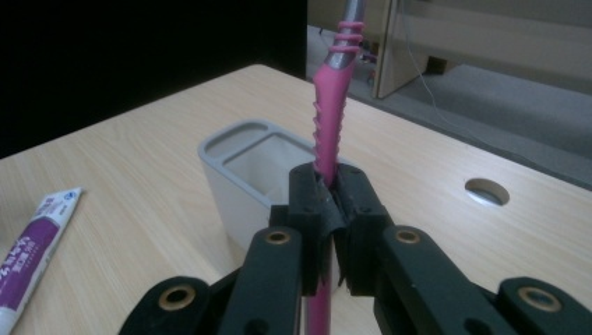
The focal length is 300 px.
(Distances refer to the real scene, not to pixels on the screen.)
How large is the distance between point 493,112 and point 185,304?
77.54 inches

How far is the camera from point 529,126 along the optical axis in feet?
5.030

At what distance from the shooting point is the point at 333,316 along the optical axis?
0.872ft

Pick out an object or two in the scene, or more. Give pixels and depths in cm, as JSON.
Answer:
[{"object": "holder", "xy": [245, 164], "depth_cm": 28.4}, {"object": "ribbed pink handle", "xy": [326, 131], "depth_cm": 9.3}]

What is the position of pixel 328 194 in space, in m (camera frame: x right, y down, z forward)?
(0.010, 0.009, 0.096)

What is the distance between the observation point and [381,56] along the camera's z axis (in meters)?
1.667

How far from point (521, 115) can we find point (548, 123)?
12.2 centimetres

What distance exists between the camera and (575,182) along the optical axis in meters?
1.226

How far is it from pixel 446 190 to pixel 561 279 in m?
0.136

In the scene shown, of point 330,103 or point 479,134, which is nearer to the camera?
point 330,103

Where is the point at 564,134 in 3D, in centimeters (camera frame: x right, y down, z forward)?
(131.2, -15.9, 146.8)

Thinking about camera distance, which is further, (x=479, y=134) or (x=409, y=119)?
(x=409, y=119)

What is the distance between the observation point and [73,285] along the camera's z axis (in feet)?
0.974

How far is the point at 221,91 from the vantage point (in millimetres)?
605

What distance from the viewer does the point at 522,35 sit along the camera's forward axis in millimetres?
1201

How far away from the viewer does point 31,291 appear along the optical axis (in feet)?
0.946

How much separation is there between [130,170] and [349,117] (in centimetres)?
34.8

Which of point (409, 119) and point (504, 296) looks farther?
point (409, 119)
